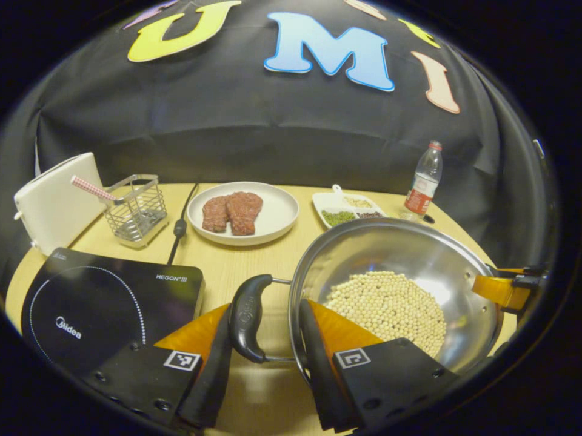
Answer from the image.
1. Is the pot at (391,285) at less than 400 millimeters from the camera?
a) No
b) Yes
b) Yes
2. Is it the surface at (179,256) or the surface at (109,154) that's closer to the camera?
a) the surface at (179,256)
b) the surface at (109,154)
a) the surface at (179,256)
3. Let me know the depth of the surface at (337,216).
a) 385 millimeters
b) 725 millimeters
a) 385 millimeters
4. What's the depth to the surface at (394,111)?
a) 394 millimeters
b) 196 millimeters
a) 394 millimeters
